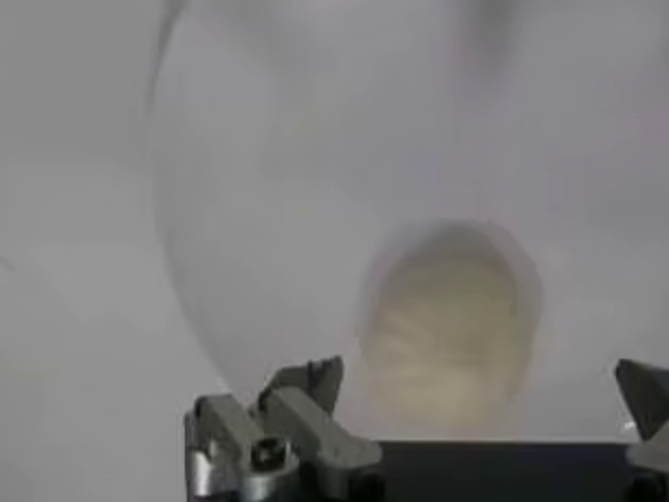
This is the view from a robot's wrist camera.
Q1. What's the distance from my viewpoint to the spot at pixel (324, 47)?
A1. approx. 0.322 meters

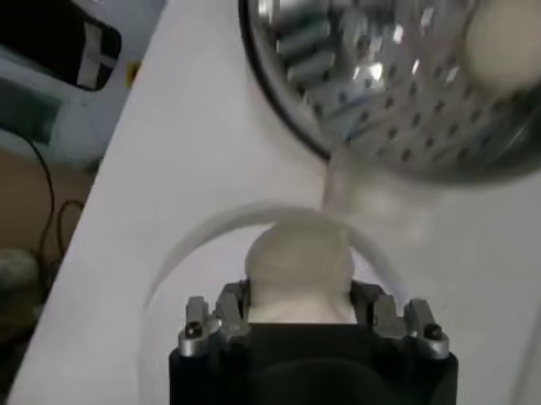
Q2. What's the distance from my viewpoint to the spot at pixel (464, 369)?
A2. approx. 0.444 meters

